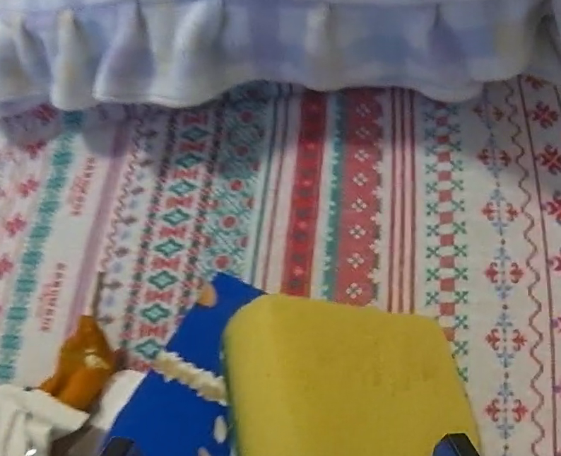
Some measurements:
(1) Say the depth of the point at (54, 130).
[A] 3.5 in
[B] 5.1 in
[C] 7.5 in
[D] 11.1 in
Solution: [D] 11.1 in
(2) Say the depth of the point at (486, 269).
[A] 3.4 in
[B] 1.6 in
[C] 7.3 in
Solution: [C] 7.3 in
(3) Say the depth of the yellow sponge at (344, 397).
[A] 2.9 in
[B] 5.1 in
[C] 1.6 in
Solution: [B] 5.1 in
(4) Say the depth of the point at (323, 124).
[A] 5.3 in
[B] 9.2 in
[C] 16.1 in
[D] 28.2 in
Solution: [B] 9.2 in
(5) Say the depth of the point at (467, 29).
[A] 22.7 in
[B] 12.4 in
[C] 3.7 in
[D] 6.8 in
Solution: [D] 6.8 in
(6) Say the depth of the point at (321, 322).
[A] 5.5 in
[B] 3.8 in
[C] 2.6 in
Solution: [A] 5.5 in
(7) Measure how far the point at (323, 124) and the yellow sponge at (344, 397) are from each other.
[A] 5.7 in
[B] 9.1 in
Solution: [A] 5.7 in
